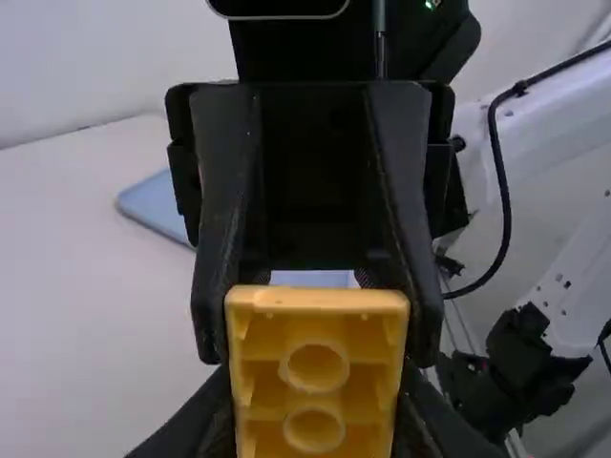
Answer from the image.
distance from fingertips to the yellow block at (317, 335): 1.3 inches
